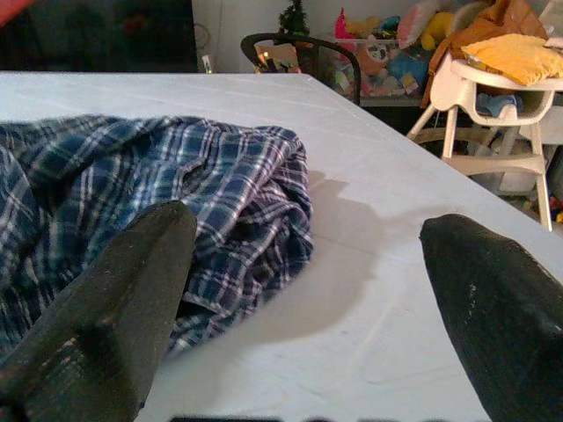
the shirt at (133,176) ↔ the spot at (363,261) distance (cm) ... 15
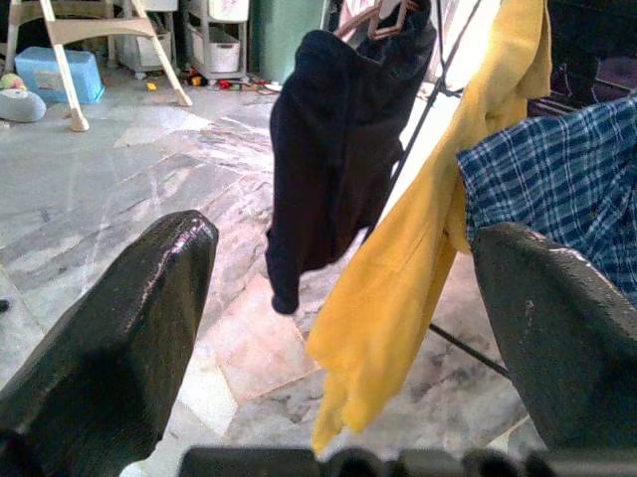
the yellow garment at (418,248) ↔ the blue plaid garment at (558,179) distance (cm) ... 14
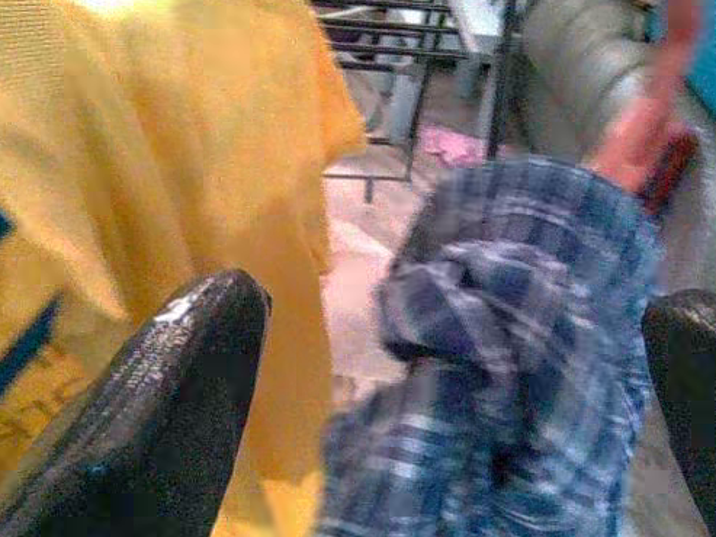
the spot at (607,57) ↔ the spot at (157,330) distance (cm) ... 109
